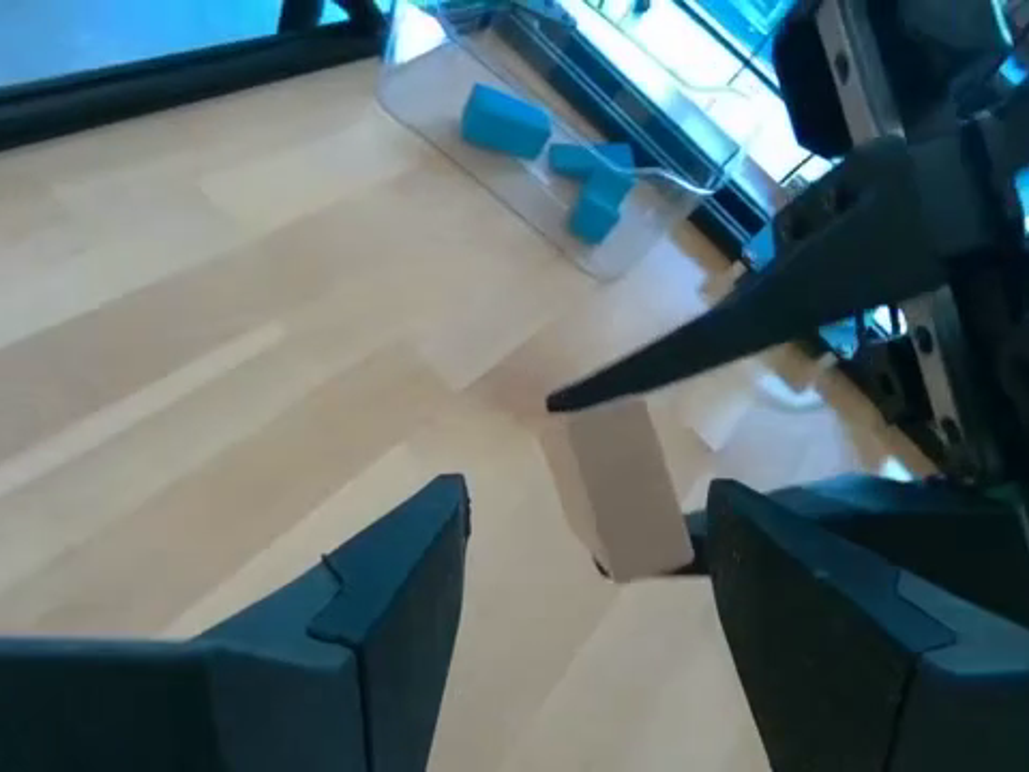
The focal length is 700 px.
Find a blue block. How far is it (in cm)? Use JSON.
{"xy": [506, 127], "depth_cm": 51.6}
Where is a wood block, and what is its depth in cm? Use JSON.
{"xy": [603, 449], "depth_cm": 12.9}
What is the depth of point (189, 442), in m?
0.32
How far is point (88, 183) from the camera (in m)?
0.37
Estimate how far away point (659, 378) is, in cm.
14.9
